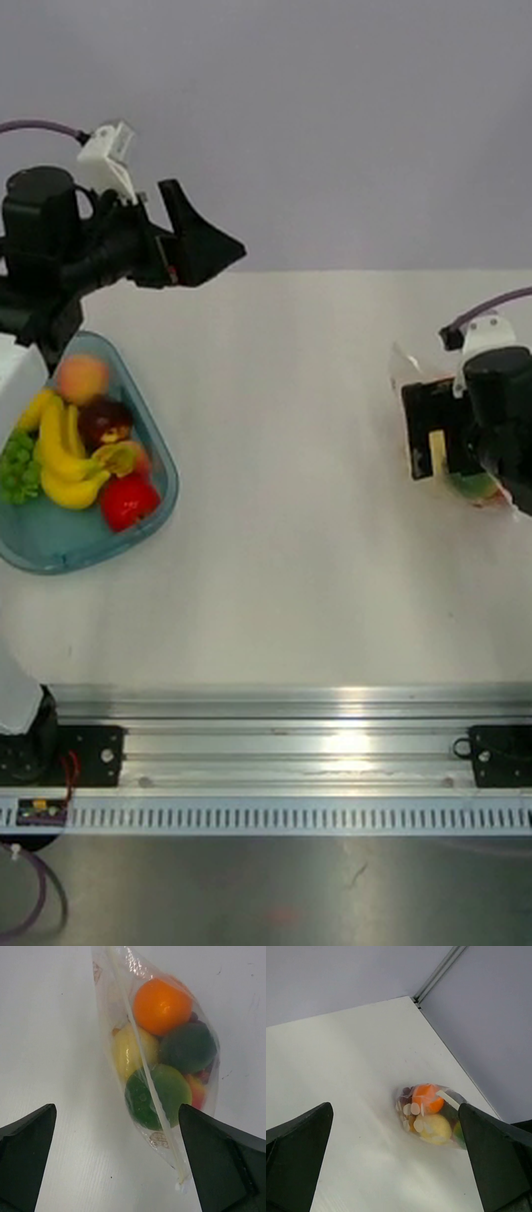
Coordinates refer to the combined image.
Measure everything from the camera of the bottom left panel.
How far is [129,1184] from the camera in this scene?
358 mm

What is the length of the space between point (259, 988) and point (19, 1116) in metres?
0.475

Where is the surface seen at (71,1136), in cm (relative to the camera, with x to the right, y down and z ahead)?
(-10.2, 9.5, 35.2)

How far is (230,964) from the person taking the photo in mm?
399

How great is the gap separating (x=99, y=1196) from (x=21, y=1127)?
306 mm

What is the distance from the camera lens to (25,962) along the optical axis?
362 mm

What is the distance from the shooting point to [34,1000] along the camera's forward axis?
1.181 feet

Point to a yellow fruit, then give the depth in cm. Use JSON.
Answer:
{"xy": [125, 1048], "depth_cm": 26.9}

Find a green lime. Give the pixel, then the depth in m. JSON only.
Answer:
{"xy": [158, 1093], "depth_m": 0.214}

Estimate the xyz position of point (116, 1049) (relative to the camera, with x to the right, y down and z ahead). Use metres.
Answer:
(-0.022, -0.037, 0.276)

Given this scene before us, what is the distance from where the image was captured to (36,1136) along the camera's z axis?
0.111 m

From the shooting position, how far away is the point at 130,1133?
36.3 cm

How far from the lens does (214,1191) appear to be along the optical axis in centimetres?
9.9

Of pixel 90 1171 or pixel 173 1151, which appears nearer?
pixel 173 1151

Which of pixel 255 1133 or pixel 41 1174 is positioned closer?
pixel 41 1174

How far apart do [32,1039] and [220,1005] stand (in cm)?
33.1

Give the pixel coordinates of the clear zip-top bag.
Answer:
(161, 1057)

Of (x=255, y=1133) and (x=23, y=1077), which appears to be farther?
(x=255, y=1133)

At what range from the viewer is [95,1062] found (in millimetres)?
364

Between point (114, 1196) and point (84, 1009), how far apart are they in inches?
12.56
